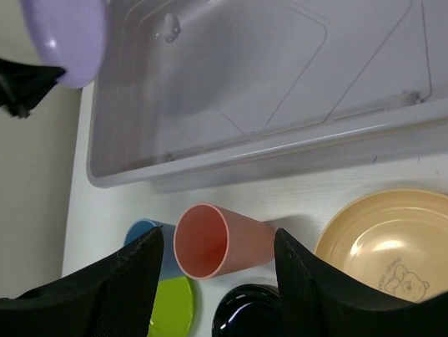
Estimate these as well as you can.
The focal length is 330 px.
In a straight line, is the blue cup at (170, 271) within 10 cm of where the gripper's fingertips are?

No.

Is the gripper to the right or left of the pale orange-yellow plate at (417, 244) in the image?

Left.

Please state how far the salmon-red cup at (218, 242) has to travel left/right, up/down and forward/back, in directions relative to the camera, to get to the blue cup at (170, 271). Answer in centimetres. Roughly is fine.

6 cm left; 4 cm down; 1 cm back.

